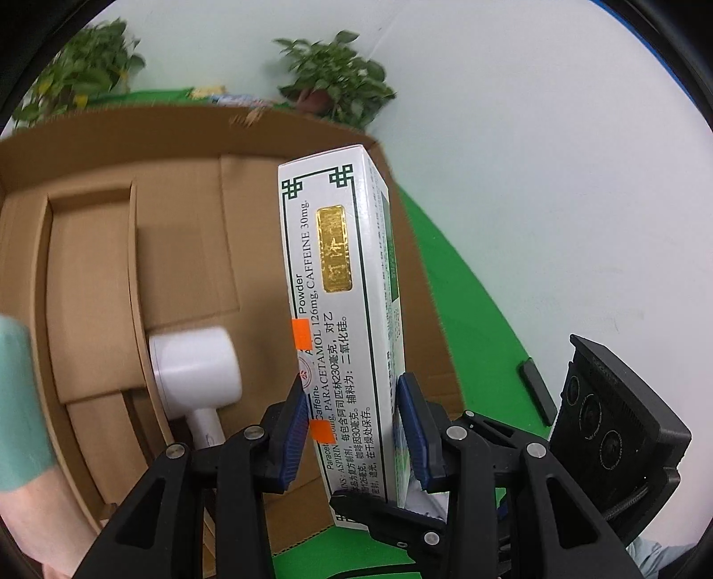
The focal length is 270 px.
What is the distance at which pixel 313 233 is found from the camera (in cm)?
9.1

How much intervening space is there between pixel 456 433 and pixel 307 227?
0.083 meters

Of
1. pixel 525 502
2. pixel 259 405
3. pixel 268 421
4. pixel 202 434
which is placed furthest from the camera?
pixel 259 405

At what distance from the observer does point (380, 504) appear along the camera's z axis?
99mm

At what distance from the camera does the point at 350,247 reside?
8.9 centimetres

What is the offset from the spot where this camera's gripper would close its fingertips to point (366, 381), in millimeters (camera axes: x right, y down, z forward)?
(3, -8, -38)

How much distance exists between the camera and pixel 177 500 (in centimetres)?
4.2

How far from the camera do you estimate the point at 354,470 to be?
10.3 centimetres

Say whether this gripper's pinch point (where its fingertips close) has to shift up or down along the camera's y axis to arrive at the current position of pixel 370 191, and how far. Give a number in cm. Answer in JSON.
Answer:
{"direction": "up", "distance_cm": 7.3}

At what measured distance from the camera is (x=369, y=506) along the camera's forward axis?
98 mm

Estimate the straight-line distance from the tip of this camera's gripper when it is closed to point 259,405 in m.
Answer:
0.139

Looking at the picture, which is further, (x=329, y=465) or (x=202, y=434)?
(x=202, y=434)

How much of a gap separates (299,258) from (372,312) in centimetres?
3.2

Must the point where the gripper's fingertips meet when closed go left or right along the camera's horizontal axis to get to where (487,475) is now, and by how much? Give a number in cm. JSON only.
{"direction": "right", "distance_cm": 3.2}

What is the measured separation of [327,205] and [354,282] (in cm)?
2.8

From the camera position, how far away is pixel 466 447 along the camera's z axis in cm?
6.5

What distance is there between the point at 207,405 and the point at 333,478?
0.116 m

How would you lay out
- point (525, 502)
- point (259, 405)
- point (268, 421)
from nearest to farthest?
point (525, 502) → point (268, 421) → point (259, 405)

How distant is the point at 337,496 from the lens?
10.7cm

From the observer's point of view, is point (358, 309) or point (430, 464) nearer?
point (430, 464)

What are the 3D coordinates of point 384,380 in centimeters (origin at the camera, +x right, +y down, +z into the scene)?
(0.8, 2.6, 9.2)

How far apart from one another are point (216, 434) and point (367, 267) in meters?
0.171

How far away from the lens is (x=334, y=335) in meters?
0.094

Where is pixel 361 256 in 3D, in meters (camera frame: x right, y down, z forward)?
(0.000, -0.016, 0.089)

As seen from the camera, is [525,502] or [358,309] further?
[358,309]

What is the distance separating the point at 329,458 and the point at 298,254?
0.278 ft

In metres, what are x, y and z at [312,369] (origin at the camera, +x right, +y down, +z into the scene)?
(-0.017, 0.024, 0.098)
